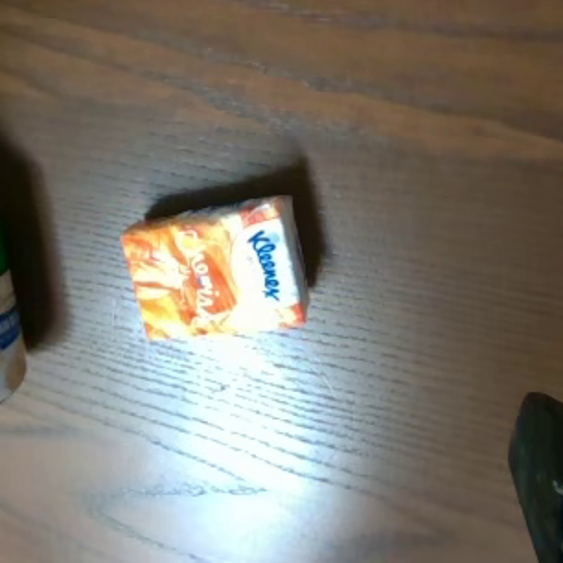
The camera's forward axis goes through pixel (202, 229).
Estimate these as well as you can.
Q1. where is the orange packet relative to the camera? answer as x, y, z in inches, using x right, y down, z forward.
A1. (0.2, 0.5, 9.7)

